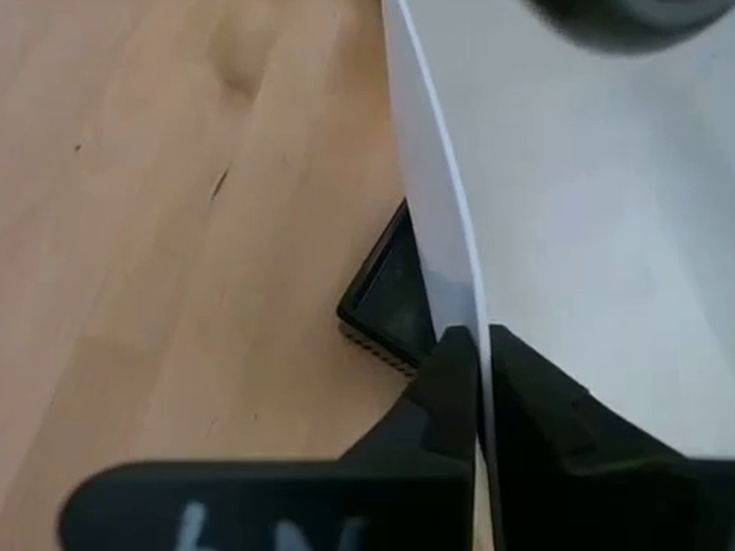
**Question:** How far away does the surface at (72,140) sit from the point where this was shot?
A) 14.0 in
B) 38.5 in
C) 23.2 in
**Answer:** A

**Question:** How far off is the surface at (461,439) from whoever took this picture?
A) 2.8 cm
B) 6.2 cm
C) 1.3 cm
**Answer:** B

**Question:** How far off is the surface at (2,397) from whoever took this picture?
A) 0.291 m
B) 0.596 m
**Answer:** A

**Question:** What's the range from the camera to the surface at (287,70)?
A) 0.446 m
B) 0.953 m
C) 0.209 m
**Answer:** A

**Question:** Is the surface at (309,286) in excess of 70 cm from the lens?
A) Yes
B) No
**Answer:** B

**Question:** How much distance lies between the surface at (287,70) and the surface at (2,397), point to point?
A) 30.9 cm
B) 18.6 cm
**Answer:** A

